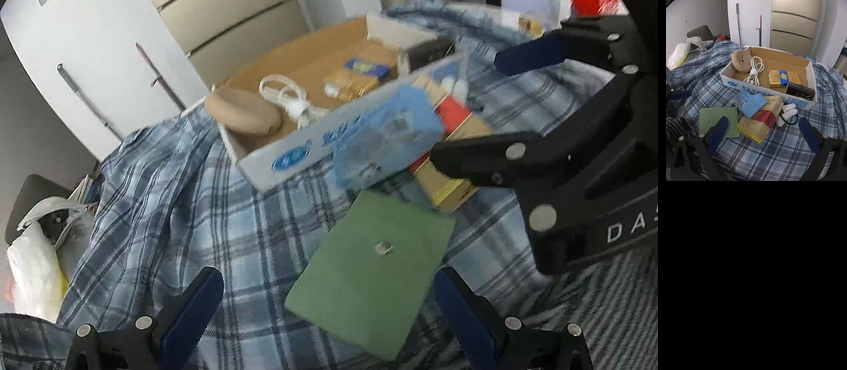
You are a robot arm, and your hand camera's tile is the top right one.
[request] Compared to the light blue soft packet at (749, 103), how much farther from the lens is the black box at (800, 90)? Reply in plain English.
[reply] Behind the light blue soft packet at (749, 103), at a greater camera distance, sits the black box at (800, 90), by 2.4 centimetres.
[request] Compared to the green felt pouch at (714, 118), how much farther from the lens is the shallow cardboard box at (810, 72)? Reply in plain English.
[reply] Behind the green felt pouch at (714, 118), at a greater camera distance, sits the shallow cardboard box at (810, 72), by 6.0 centimetres.
[request] Compared to the plaid blanket at (763, 153), how much farther from the lens is the tan round cushion at (740, 61)? Reply in plain English.
[reply] Behind the plaid blanket at (763, 153), at a greater camera distance, sits the tan round cushion at (740, 61), by 11.0 centimetres.
[request] Compared to point (791, 76), how much farther from the lens is point (781, 52)? Reply in plain English.
[reply] Behind point (791, 76), at a greater camera distance, sits point (781, 52), by 5.5 centimetres.
